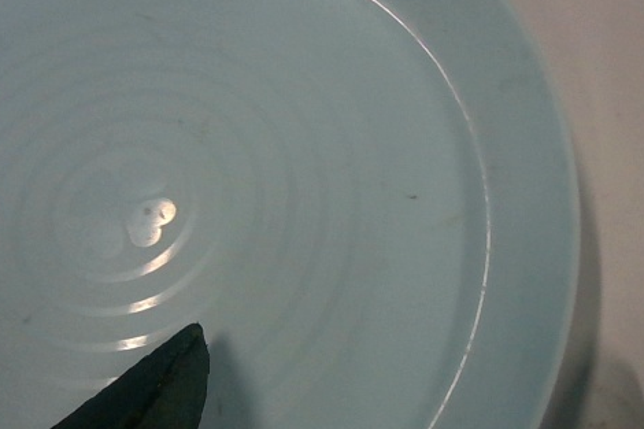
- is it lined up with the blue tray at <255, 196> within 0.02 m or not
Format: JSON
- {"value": false}
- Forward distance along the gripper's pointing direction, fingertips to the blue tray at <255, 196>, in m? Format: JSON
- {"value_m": 0.029}
